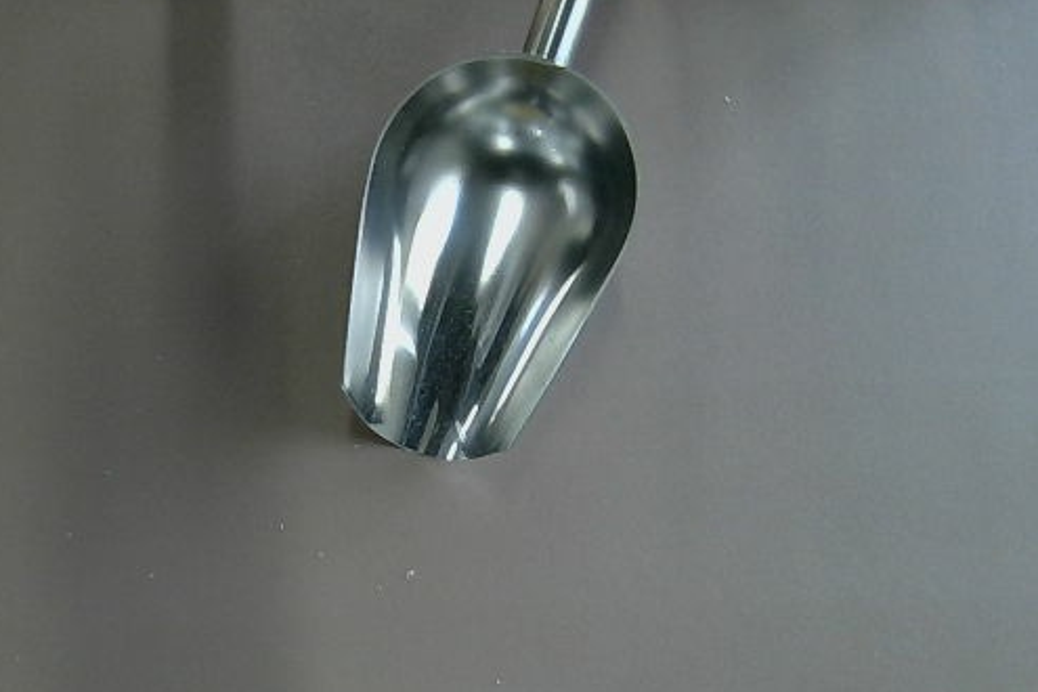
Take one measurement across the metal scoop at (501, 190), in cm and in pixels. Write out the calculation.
Physical size ≈ 16.9 cm
Endpoints: (448, 458), (539, 4)
Size in pixels = √((539 - 448)² + (458 - 4)²) = 463 px
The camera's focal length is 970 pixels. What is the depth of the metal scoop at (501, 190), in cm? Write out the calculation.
Distance from the camera = focal length × physical size / size in pixels = 970 × 16.9 / 463 = 35.4 cm
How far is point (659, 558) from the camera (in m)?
0.378
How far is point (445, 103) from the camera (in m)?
0.352
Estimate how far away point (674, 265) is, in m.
0.385
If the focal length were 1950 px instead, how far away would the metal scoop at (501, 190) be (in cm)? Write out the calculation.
Distance from the camera = focal length × physical size / size in pixels = 1950 × 16.9 / 463 = 71.2 cm
